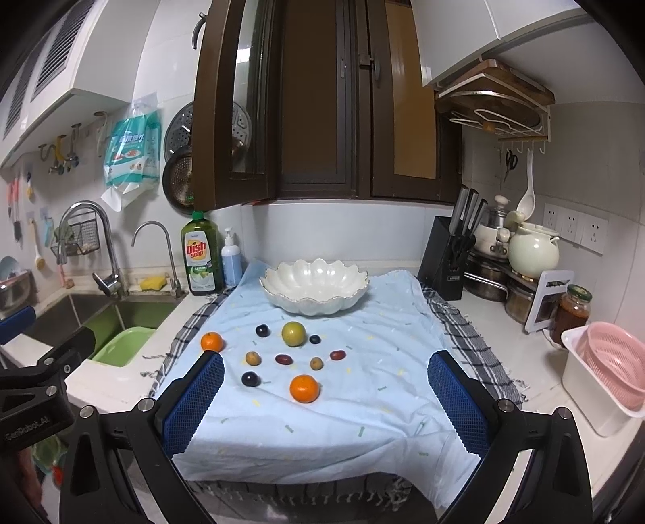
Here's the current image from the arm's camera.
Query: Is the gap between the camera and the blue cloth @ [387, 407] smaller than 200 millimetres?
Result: No.
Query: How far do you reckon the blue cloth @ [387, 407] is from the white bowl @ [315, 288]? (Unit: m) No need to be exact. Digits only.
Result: 0.44
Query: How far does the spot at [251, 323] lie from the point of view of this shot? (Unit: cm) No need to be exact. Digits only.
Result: 55
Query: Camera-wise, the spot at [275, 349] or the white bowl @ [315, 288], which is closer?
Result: spot at [275, 349]
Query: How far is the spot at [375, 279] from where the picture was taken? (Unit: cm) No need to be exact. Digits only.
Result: 77
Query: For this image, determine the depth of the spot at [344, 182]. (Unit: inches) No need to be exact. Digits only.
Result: 33
